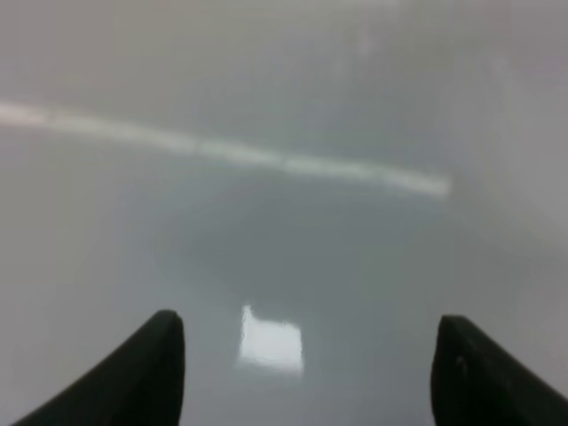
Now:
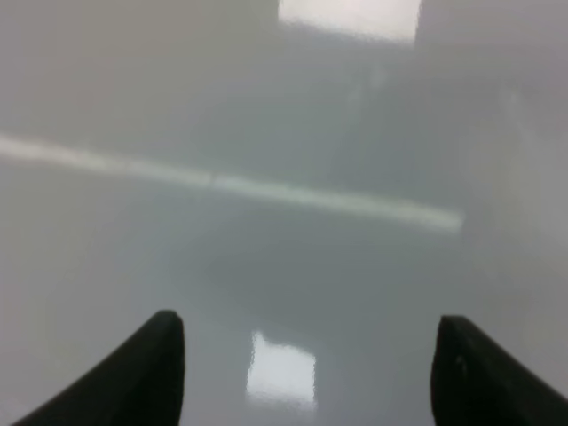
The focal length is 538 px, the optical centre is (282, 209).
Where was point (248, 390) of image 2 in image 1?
[238, 368]
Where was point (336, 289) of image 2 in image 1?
[326, 263]
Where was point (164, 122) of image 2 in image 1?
[134, 90]
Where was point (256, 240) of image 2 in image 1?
[240, 214]
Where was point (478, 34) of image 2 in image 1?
out of view
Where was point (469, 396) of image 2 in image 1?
on the gripper
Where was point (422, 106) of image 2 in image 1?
[412, 64]
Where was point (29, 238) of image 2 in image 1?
out of view
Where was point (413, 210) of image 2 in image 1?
[404, 178]
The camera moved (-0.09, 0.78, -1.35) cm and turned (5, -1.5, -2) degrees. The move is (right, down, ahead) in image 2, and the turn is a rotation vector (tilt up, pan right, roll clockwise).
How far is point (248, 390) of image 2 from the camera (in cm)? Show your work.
In image 1: (238, 368)
Lens distortion: small
Corrected for the turn = (238, 368) rotated by (-5, 1.5, 2) degrees = (245, 419)
Disparity in y = 419 - 390 = 29 px
Pixels from centre = 419 - 209 = 210 px
Depth = (focal length * move down - pixels from centre * move ahead) / disparity = (538 * 0.78 - 210 * (-1.35)) / 29 = (419.64 - (-283.5)) / 29 = 703.14 / 29 = 24.2 cm
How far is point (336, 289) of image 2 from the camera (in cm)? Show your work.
In image 1: (326, 263)
Lens distortion: small
Corrected for the turn = (326, 263) rotated by (-5, 1.5, 2) degrees = (338, 313)
Disparity in y = 313 - 289 = 24 px
Pixels from centre = 313 - 209 = 104 px
Depth = (focal length * move down - pixels from centre * move ahead) / disparity = (538 * 0.78 - 104 * (-1.35)) / 24 = (419.64 - (-140.4)) / 24 = 560.04 / 24 = 23.3 cm
